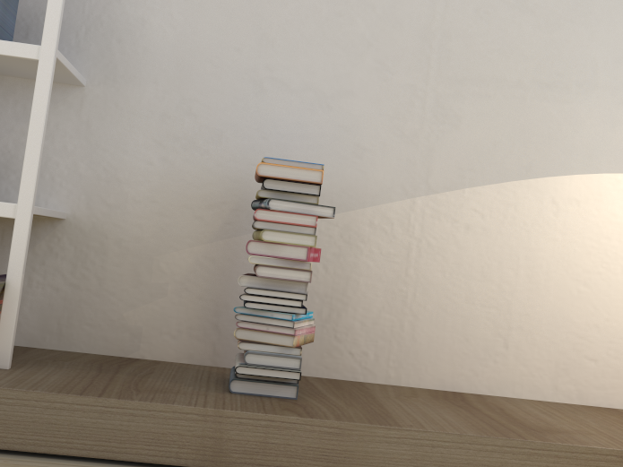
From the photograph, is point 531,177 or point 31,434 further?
point 531,177

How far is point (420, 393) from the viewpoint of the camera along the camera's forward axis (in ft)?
8.89

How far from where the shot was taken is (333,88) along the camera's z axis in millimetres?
2828

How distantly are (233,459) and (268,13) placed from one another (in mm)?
1552

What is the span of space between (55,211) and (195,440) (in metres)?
0.94

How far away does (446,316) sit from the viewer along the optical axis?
285cm

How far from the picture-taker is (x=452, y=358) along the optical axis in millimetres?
2850

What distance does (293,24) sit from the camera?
282cm

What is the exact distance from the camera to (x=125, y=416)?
2052 millimetres

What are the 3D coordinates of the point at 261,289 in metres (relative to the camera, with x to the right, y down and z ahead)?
(-0.15, 0.16, 2.36)

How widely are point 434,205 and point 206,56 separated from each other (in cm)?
97

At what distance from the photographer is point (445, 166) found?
286 cm

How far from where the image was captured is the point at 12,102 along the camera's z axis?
2.73 meters

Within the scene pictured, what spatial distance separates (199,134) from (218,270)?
479mm

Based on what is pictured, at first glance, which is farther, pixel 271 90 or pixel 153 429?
pixel 271 90

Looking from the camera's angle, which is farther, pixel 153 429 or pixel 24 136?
pixel 24 136

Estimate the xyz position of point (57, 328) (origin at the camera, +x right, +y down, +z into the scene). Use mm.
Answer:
(-861, 321, 2732)

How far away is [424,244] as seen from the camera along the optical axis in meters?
2.85

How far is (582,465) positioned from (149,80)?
184cm

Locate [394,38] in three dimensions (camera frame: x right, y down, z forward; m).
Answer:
(0.30, -0.71, 2.85)

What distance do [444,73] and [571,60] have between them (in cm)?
49
